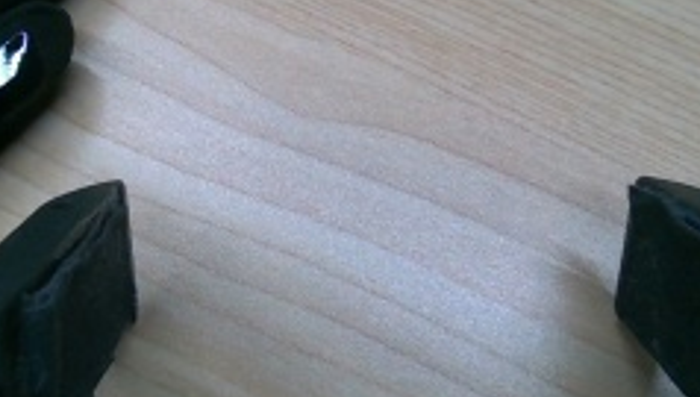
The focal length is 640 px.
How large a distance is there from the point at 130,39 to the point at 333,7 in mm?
43

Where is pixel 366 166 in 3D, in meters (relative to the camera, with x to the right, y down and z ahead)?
(0.003, -0.006, 0.117)

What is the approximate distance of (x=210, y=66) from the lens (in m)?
0.126

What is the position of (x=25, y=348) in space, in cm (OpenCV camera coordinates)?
(-3.1, 1.4, 6.0)

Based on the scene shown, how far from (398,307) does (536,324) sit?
0.022 metres

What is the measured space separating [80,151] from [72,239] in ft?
0.166

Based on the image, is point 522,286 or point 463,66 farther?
point 463,66

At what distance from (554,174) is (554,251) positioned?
0.015 meters

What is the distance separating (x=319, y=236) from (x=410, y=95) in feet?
0.114

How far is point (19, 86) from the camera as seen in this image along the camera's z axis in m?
0.112

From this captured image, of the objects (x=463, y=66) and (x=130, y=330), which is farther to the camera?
(x=463, y=66)

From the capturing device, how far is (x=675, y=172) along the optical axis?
12.1cm

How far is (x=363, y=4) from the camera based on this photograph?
13.5cm

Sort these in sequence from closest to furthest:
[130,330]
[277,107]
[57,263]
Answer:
[57,263], [130,330], [277,107]

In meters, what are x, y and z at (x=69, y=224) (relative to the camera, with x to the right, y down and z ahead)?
(-0.033, 0.003, 0.074)

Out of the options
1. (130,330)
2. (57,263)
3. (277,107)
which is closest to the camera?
(57,263)

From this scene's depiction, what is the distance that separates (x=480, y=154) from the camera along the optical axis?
4.71 inches

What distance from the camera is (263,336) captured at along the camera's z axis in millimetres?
102

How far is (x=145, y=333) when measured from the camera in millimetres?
102

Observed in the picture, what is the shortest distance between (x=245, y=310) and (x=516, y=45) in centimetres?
7.6

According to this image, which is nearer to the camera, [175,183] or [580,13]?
[175,183]

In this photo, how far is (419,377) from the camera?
10.1 cm

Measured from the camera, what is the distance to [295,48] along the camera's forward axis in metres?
0.129
